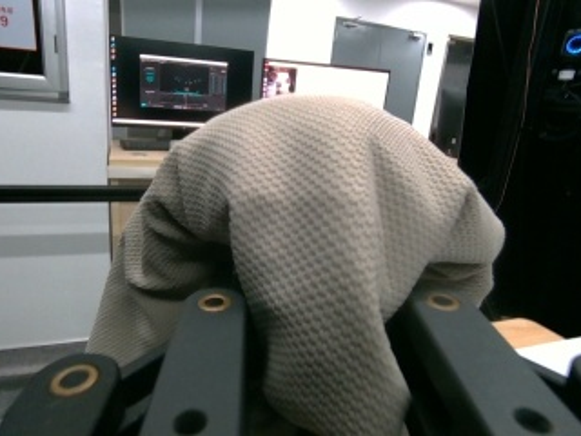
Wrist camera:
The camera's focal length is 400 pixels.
From where this photo was taken, how far away is the cloth at (315, 218)?
Answer: 7.1 centimeters.
Next: point (385, 182) or point (416, 77), which is closer to the camera?
Answer: Point (385, 182).
what's the real distance the cloth at (315, 218) to point (494, 39)
Answer: 156.9 centimeters.
How big is the depth gap between point (2, 322) and point (231, 217)?
Answer: 118.5 centimeters.
Who is nearer to the camera, point (318, 200) or point (53, 342)?
Answer: Point (318, 200).
